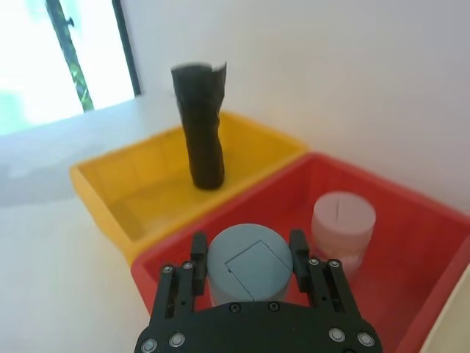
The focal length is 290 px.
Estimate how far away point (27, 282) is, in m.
0.302
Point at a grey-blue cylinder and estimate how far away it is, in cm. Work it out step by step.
Pixel: (246, 268)
Edges: (207, 266), (292, 259)
Apparent span = sqrt((292 - 207)^2 + (266 - 259)^2) = 85 px
Real span: about 4.5 cm
Distance from the camera = focal length * real span / apparent span = 290 * 4.5 / 85 = 15.4 cm
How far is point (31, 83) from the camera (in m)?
1.212
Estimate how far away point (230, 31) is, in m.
0.465
